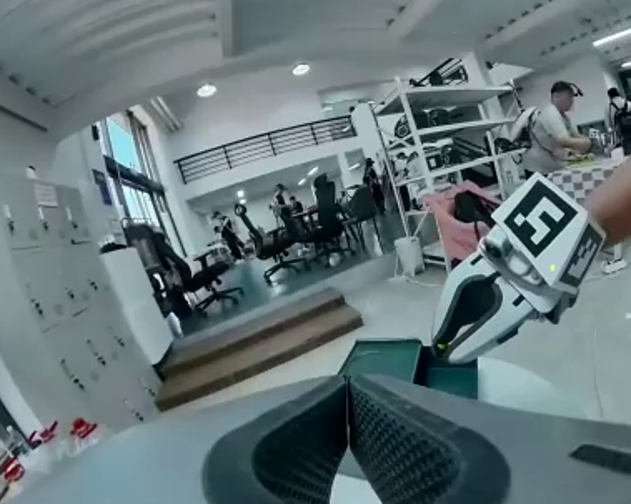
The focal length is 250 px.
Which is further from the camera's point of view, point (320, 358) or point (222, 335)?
point (222, 335)

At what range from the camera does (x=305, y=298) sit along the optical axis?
11.156ft

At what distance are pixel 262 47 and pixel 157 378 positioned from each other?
420.7 cm

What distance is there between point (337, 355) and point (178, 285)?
9.957ft

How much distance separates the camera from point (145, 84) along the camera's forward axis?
8.161 feet

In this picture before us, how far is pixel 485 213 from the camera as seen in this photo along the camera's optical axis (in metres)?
2.476

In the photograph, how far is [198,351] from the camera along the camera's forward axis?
9.291ft

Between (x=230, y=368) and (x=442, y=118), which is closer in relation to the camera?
(x=230, y=368)

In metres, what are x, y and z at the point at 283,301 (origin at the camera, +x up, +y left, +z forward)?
(-0.684, 0.439, 3.424)

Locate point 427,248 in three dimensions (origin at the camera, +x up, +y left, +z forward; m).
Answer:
(0.055, -1.758, 3.743)

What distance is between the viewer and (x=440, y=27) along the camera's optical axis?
2.834 meters

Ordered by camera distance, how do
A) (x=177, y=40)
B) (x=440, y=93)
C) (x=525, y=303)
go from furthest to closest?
(x=440, y=93), (x=177, y=40), (x=525, y=303)

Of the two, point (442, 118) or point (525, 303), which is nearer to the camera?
point (525, 303)

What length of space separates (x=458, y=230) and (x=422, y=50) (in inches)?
130.36

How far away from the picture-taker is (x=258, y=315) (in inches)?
131.47

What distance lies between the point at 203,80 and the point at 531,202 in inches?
149.98

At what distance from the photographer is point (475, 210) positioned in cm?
249.6

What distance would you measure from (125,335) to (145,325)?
37.6 cm

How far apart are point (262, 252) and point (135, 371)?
8.751ft

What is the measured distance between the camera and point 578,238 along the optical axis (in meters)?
0.176

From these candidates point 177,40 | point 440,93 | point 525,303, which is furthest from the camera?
point 440,93

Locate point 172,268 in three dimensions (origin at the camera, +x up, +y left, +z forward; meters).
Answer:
(-0.275, 2.406, 3.999)

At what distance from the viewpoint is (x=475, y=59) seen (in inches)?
132.36
